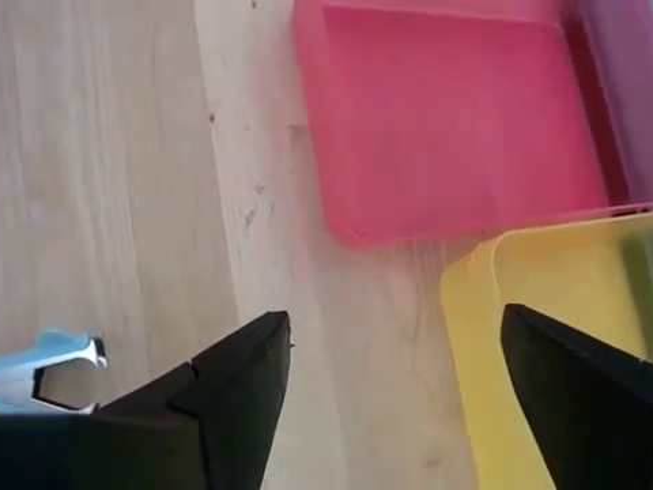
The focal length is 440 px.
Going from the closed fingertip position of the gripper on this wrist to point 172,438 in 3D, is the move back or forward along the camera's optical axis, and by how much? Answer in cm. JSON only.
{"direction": "back", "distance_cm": 5.6}

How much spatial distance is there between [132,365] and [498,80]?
1.036 ft

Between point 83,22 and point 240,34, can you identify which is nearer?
point 83,22

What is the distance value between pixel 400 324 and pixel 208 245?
0.124 m

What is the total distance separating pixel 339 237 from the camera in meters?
0.260

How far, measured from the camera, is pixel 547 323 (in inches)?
3.51

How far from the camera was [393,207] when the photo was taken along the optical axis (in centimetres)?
28.6

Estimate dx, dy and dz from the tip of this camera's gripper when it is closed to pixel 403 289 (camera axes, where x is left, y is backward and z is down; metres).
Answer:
(-0.032, -0.169, 0.009)

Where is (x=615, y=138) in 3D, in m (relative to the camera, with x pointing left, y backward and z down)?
(-0.228, -0.332, -0.084)

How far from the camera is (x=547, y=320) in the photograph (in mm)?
91

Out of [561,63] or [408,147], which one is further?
[561,63]

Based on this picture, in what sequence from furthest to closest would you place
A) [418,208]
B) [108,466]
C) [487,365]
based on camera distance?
1. [418,208]
2. [487,365]
3. [108,466]

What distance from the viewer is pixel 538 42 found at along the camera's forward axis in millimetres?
352

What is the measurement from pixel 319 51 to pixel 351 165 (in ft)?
0.235

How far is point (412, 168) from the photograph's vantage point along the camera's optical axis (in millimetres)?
296

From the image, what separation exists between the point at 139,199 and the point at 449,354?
206mm

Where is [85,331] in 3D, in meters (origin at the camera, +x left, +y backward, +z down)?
(0.119, -0.224, 0.043)

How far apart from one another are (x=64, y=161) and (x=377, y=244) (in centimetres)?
17.8

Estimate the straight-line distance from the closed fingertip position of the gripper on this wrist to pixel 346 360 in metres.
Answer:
0.158

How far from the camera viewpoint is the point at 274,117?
275mm

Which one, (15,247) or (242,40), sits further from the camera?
(242,40)

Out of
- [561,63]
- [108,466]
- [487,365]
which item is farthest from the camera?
[561,63]

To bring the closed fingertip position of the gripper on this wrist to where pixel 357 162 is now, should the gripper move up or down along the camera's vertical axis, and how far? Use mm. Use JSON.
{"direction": "up", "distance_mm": 72}

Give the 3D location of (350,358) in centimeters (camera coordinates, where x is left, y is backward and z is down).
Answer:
(-1.4, -26.0, 6.7)

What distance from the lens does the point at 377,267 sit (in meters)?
0.276

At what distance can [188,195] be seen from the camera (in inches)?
9.88

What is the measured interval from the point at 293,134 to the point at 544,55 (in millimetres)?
231
